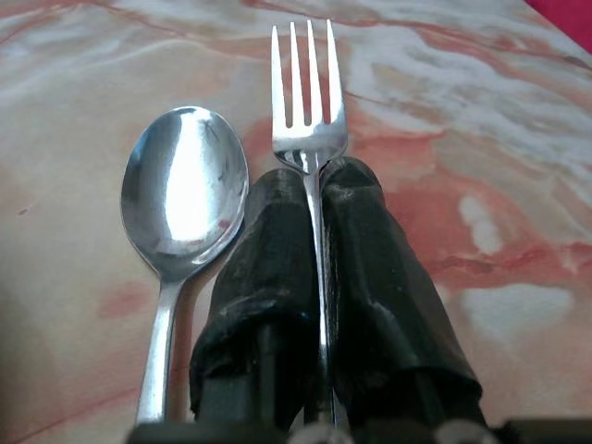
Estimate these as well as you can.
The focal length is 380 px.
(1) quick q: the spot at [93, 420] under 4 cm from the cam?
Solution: no
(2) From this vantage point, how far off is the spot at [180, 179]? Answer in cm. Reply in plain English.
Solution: It's 11.1 cm away.
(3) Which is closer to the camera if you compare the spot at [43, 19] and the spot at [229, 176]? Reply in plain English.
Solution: The spot at [229, 176] is closer to the camera.
